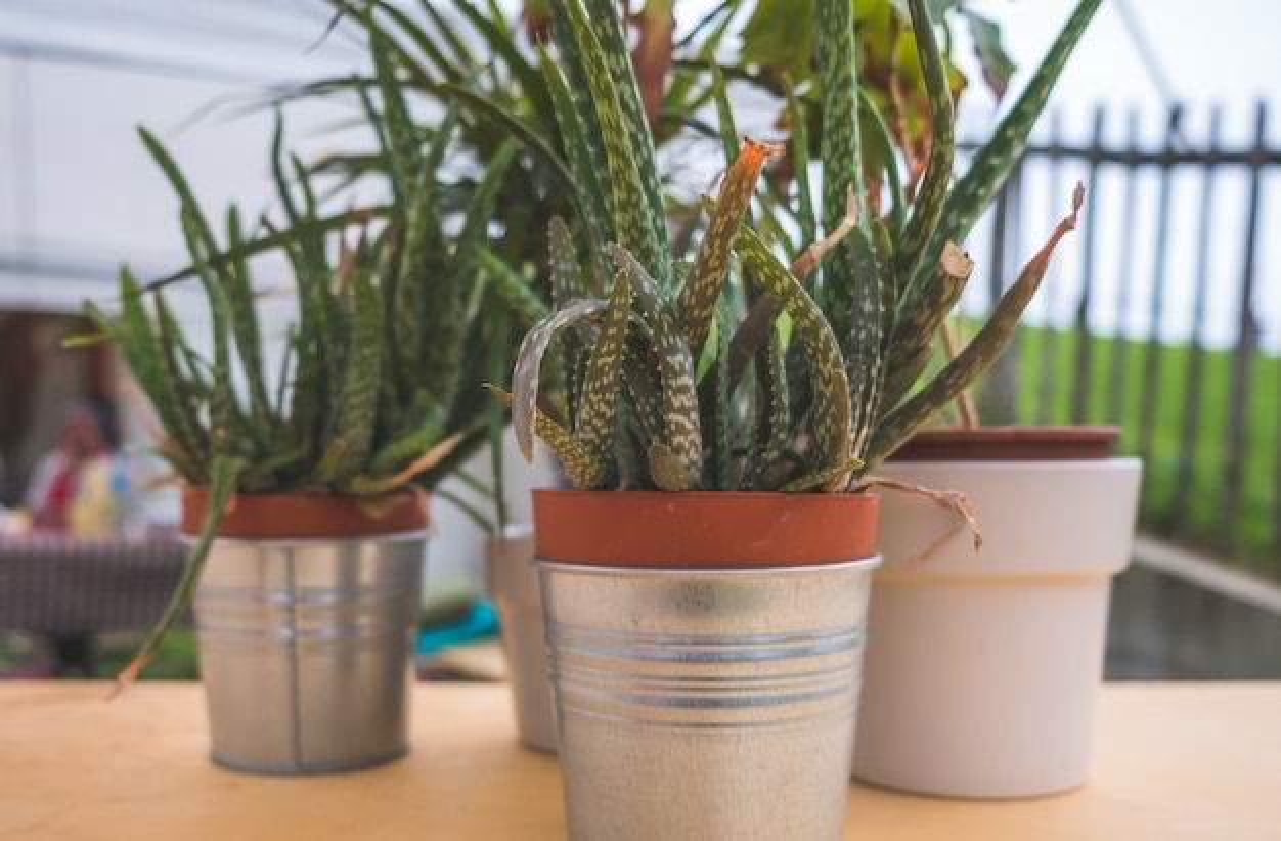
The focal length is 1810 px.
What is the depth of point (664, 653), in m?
0.681
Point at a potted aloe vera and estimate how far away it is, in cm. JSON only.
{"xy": [314, 445], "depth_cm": 85.8}
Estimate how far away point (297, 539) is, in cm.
84.0
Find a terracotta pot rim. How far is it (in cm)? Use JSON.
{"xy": [704, 530], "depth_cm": 67.6}
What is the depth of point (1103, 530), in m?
0.799
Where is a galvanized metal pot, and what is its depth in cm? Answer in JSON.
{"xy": [310, 645], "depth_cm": 84.5}
